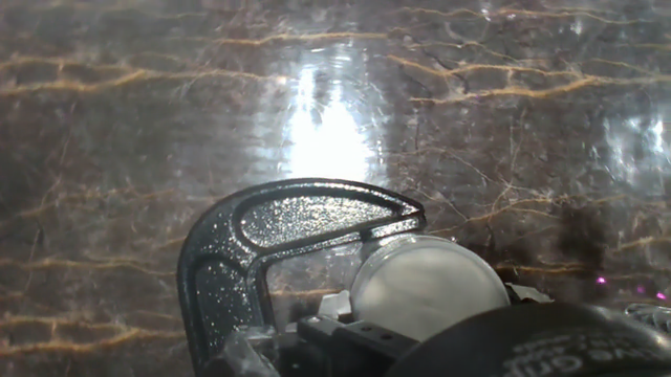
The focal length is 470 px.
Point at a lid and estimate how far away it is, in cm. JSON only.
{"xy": [427, 285], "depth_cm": 20.6}
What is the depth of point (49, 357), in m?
0.271
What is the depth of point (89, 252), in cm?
27.3
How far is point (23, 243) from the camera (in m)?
0.273
